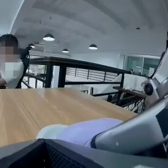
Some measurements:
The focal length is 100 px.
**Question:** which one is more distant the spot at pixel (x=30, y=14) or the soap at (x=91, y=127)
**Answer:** spot at pixel (x=30, y=14)

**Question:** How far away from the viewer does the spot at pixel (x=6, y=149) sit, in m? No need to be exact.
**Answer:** 0.05

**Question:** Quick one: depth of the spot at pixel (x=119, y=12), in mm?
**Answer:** 4364

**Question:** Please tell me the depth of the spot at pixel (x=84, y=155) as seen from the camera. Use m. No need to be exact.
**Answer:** 0.07

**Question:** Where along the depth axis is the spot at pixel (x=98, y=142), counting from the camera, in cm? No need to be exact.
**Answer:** 9

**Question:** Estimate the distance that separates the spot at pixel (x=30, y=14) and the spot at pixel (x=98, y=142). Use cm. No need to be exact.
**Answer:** 568

